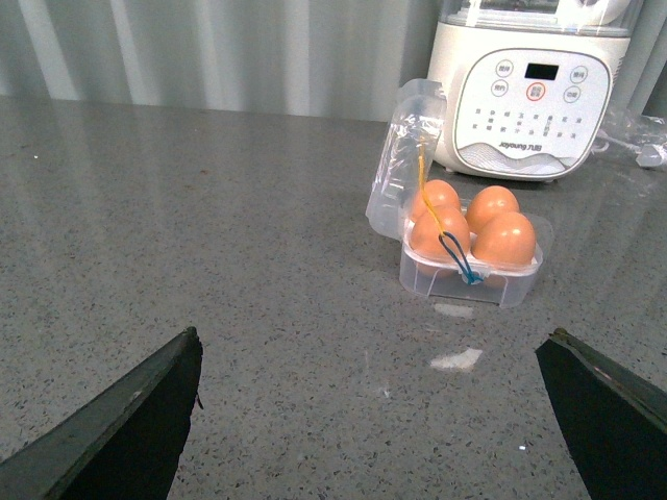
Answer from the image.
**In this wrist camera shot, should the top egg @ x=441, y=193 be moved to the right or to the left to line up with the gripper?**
left

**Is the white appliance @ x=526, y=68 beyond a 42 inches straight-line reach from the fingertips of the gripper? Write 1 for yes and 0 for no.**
0

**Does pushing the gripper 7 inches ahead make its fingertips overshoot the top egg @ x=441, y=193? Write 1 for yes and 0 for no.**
0

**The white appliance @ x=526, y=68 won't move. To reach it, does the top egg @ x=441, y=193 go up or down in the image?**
up

